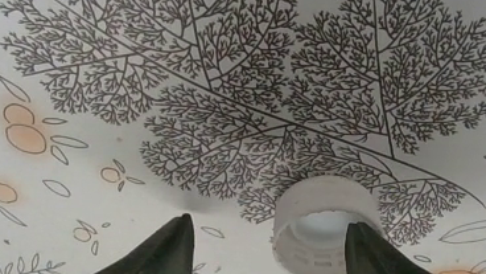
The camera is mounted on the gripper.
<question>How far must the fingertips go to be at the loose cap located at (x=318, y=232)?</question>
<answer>0.6 in</answer>
